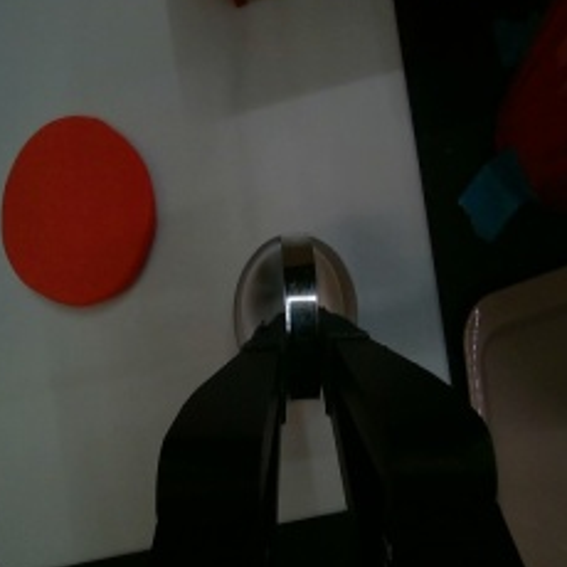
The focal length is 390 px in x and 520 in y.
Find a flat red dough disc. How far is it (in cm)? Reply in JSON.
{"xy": [80, 208], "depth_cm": 20.8}
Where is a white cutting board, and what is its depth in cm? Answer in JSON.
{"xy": [114, 427], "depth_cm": 21.3}
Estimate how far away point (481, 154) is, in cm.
20.0
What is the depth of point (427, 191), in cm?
20.1
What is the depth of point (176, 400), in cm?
21.0
